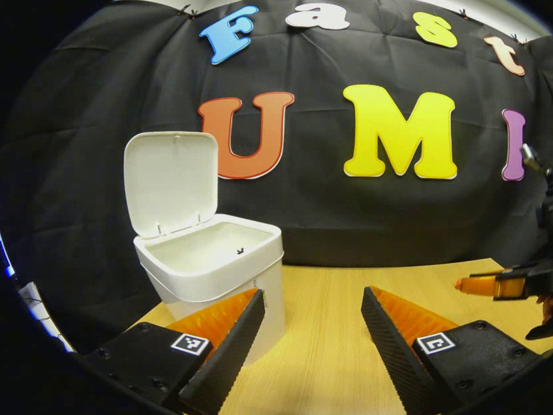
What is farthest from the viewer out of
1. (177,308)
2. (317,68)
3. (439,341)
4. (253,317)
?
(317,68)

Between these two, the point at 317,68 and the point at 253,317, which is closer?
the point at 253,317

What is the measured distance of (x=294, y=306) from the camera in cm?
48.4

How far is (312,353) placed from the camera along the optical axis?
1.070 feet

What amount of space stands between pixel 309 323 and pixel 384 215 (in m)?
0.37

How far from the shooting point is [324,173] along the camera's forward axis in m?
0.55

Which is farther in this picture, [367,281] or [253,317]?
[367,281]

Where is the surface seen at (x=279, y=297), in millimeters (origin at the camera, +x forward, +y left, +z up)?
(346, 1, -180)

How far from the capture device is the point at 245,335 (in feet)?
0.33

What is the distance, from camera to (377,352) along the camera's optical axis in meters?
0.29

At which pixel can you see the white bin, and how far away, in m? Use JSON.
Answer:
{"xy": [206, 259], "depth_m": 0.416}

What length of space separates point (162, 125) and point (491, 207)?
3.760 feet

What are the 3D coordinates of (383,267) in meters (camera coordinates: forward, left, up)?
(0.601, -0.339, -0.227)

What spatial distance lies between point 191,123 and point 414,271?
0.90 m

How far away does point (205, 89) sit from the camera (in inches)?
23.18

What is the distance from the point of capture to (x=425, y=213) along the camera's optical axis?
0.49 meters

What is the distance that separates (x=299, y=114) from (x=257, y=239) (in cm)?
40.1

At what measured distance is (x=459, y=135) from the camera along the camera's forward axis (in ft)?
1.33
